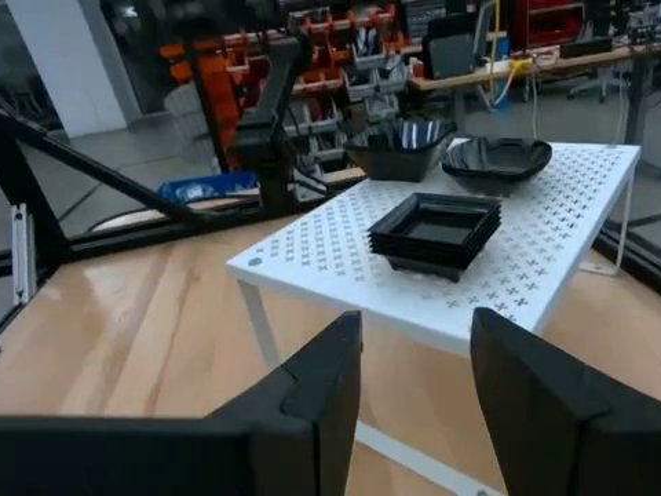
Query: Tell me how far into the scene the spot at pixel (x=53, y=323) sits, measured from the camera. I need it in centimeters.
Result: 59.4
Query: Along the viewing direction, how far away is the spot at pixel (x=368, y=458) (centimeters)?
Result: 31.9
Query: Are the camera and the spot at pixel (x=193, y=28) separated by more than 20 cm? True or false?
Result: true
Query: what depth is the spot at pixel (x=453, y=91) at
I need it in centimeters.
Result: 257.3
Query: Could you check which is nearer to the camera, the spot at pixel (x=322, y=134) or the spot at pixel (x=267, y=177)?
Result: spot at pixel (x=267, y=177)
